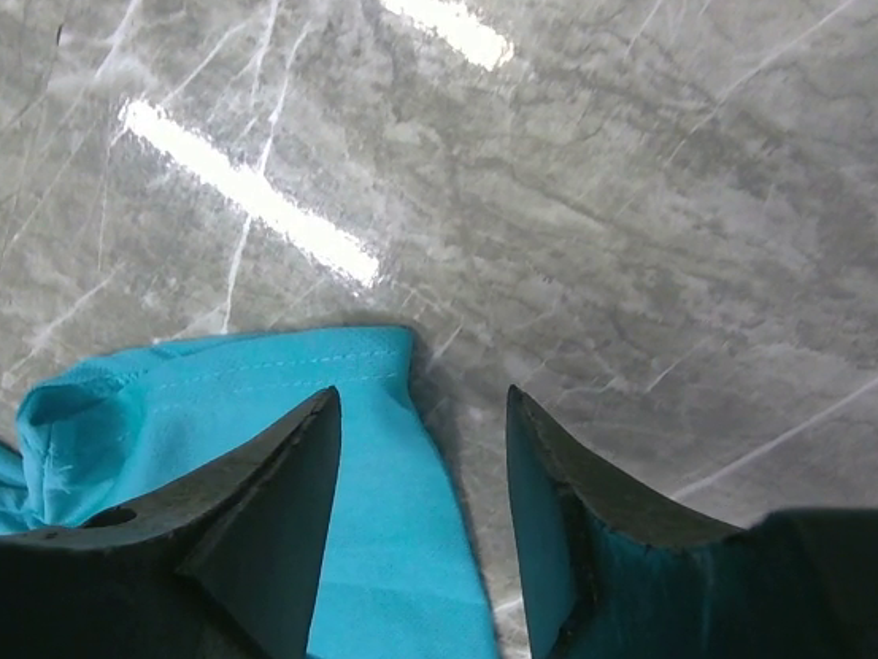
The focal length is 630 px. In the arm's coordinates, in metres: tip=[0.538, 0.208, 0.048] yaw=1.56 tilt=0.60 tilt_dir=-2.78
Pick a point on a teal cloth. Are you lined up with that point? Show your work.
Teal cloth: pixel (110, 431)
Going straight down, the gripper lands at: (448, 362)
Error right in the picture ≈ -0.113 m
Error up in the picture ≈ -0.033 m
Picture right, in the arm's axes = (cos(yaw), sin(yaw)) = (cos(1.56), sin(1.56)) = (0.011, 1.000)
Picture up, in the arm's axes = (-sin(yaw), cos(yaw)) = (-1.000, 0.011)
Move = error right * picture right + error up * picture up = -0.113 * (0.011, 1.000) + (-0.033) * (-1.000, 0.011) = (0.032, -0.113) m
Target = tip + move = (0.538, 0.208) + (0.032, -0.113) = (0.570, 0.095) m
Distance to move = sqrt(0.032^2 + (-0.113)^2) = 0.117 m
Lined up (within 0.02 m)? 0.117 >= 0.02, so no
